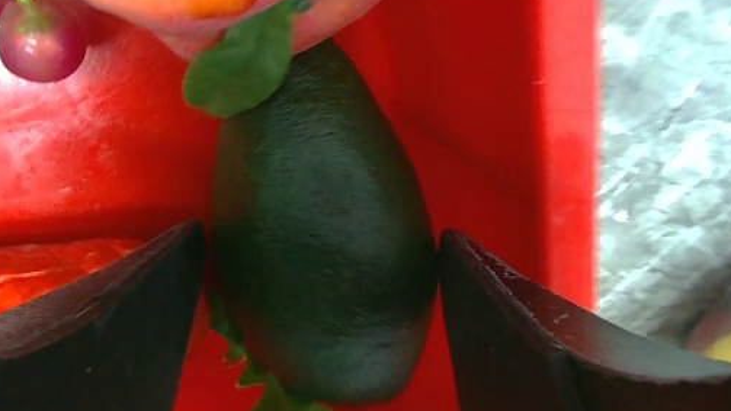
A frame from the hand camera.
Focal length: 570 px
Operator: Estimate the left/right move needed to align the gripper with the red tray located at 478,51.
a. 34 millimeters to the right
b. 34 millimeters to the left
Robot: a. 34 millimeters to the right
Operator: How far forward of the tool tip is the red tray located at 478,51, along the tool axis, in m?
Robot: 0.013 meters
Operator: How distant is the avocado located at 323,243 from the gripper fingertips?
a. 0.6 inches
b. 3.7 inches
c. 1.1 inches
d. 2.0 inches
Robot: c. 1.1 inches
